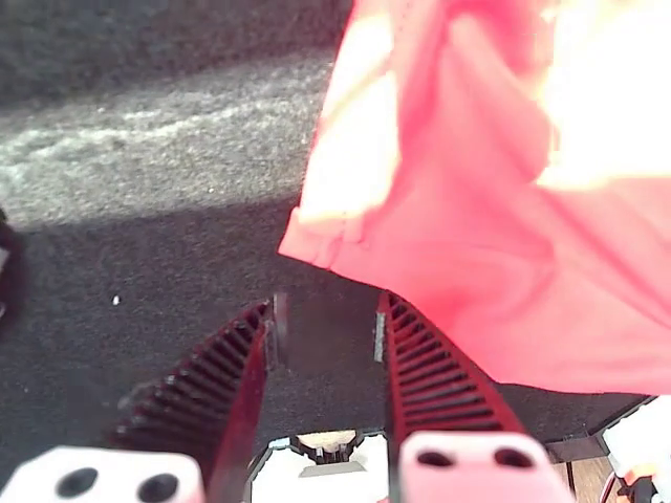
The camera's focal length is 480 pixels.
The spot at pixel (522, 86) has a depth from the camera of 13.3 cm.
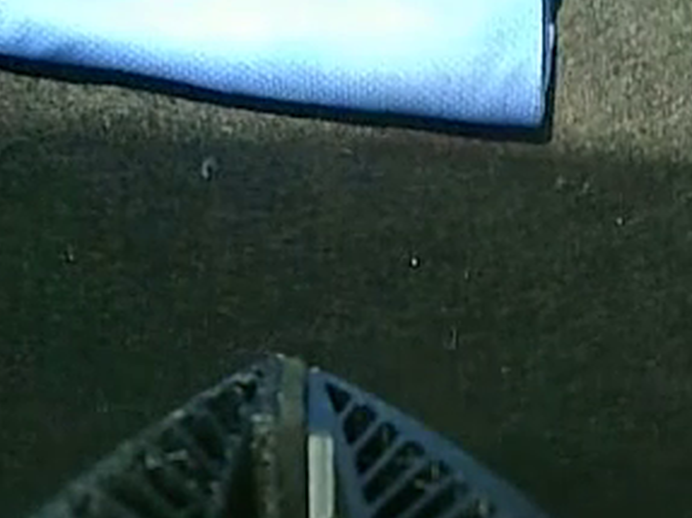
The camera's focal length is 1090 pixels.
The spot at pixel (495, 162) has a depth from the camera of 23.4 cm.
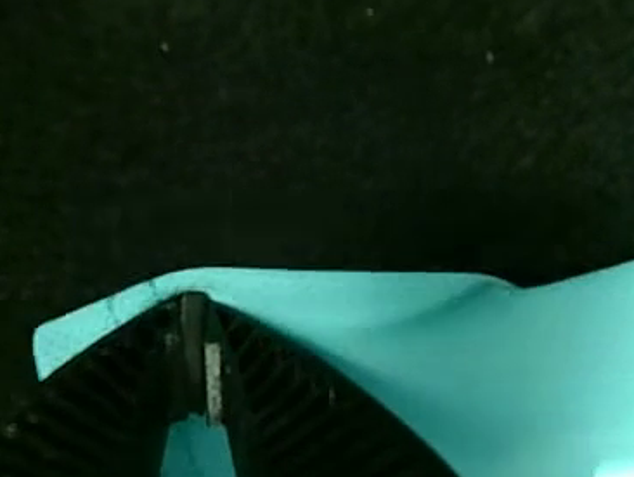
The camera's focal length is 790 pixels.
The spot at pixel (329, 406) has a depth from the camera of 10.5 cm.
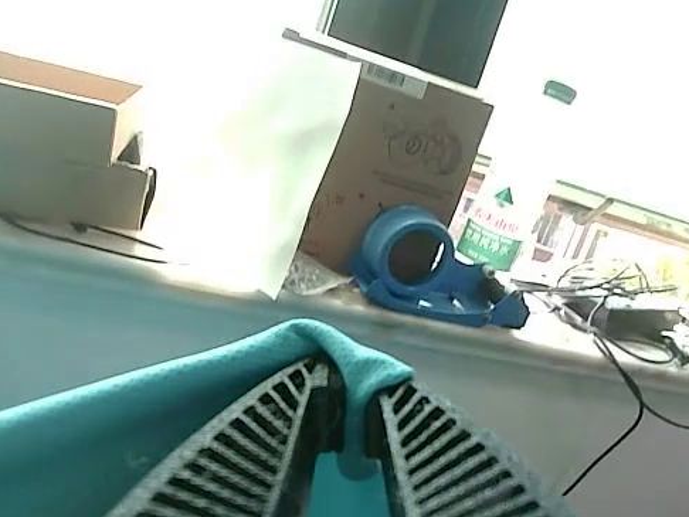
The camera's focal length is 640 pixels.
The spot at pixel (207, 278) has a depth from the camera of 54.3 cm.
